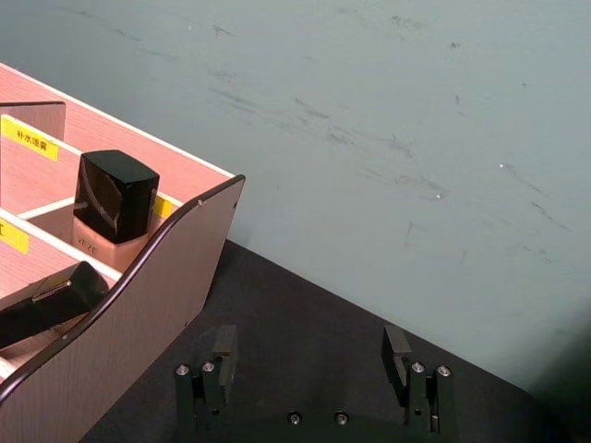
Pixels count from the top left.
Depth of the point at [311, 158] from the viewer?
39.8 cm

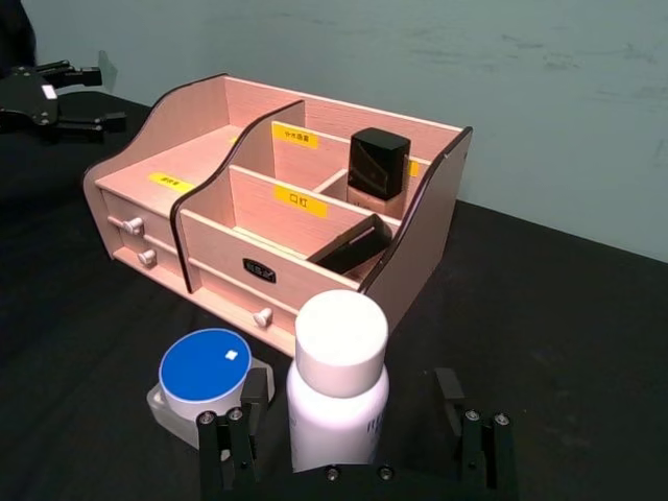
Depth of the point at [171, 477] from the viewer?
24.7 cm

